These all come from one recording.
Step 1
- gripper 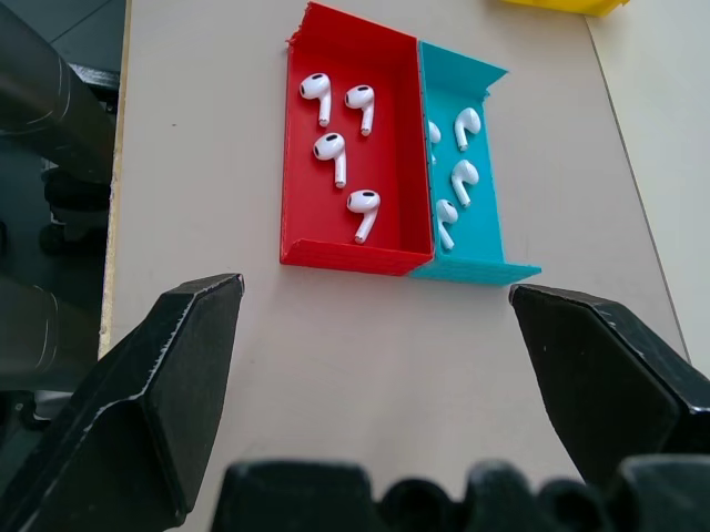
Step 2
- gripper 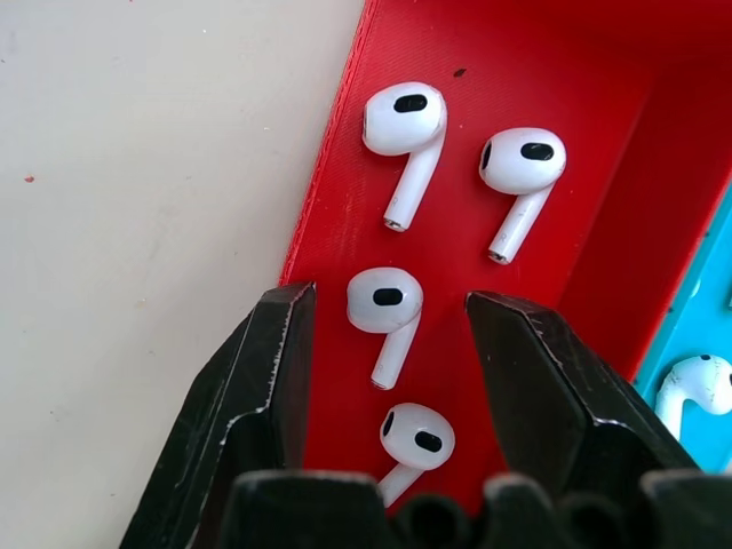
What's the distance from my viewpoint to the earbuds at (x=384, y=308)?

10 cm

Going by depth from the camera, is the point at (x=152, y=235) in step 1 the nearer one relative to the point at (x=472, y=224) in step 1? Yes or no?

yes

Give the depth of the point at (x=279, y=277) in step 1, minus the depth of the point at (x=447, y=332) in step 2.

11 cm

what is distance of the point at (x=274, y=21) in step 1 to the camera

28 cm

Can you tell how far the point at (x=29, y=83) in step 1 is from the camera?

37 cm

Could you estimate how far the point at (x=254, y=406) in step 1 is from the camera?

20 cm

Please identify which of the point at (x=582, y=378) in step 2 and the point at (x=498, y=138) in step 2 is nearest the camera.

the point at (x=582, y=378) in step 2

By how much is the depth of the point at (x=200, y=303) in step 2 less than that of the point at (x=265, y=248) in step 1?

12 cm

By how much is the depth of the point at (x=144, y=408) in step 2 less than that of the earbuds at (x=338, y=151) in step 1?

14 cm

